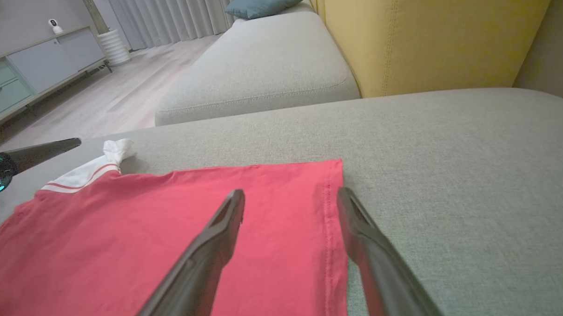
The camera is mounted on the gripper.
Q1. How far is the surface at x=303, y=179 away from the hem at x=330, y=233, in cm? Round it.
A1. 7

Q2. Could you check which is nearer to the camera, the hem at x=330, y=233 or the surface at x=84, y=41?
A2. hem at x=330, y=233

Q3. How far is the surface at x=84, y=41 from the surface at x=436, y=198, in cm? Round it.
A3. 334

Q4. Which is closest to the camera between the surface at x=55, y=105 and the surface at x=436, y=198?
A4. surface at x=436, y=198

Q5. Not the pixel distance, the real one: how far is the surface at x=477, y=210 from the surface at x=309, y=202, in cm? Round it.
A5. 15

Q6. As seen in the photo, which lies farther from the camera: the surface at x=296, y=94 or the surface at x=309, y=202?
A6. surface at x=296, y=94

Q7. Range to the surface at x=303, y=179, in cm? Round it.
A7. 23

